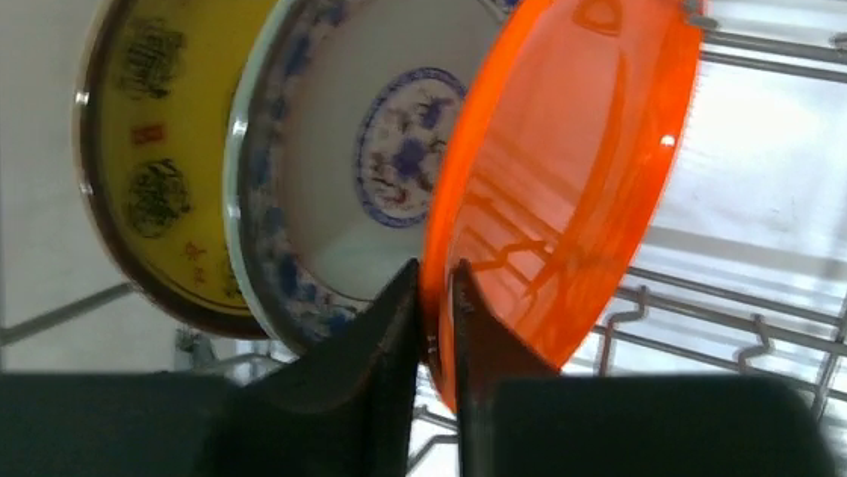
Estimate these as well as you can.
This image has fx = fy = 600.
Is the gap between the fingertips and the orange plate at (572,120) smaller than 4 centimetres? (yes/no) no
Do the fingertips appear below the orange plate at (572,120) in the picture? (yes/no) yes
